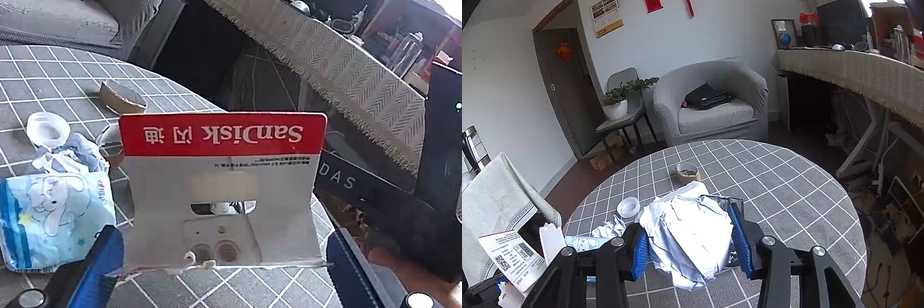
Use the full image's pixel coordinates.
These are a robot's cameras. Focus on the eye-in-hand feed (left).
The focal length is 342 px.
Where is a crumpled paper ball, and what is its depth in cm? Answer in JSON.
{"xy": [72, 158], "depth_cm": 22.2}
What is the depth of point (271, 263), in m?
0.117
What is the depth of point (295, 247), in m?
0.122
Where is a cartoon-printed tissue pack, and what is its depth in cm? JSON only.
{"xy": [56, 219], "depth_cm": 18.1}
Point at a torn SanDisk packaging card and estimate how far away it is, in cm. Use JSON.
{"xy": [221, 181], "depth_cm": 12.7}
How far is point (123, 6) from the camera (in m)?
1.136
